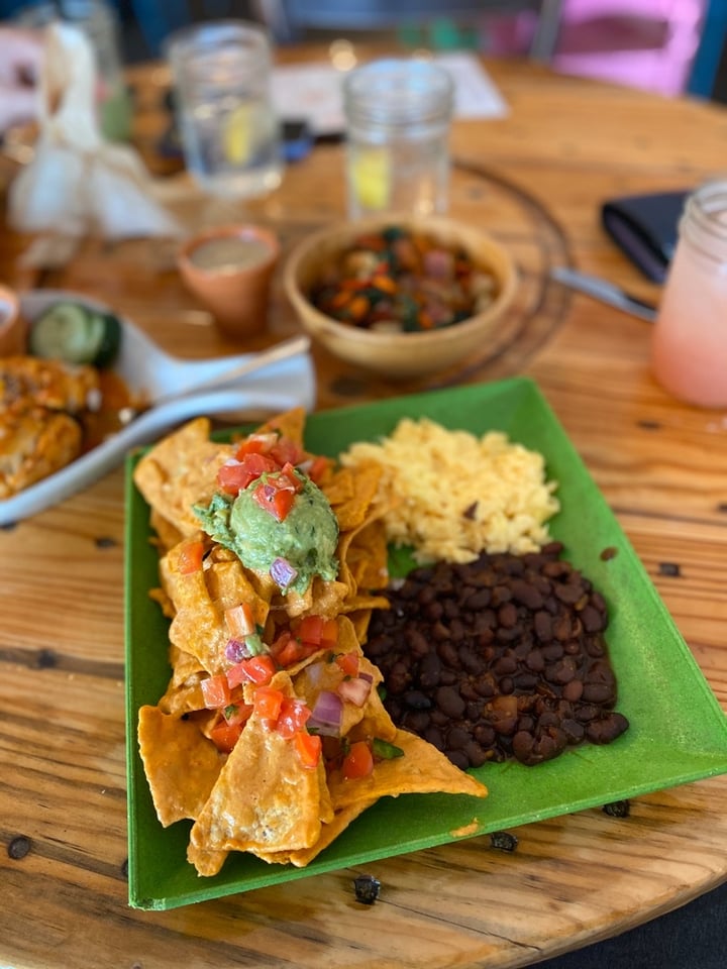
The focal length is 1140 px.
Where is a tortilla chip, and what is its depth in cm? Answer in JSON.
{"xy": [263, 793], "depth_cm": 46.9}
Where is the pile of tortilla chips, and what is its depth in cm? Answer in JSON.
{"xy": [199, 639], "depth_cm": 50.2}
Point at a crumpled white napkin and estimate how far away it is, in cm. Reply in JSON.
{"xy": [79, 165], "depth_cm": 78.8}
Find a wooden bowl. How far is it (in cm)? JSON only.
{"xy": [400, 344], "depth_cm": 62.7}
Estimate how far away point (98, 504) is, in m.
0.63
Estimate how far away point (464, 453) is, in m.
0.61
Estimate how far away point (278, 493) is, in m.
0.50
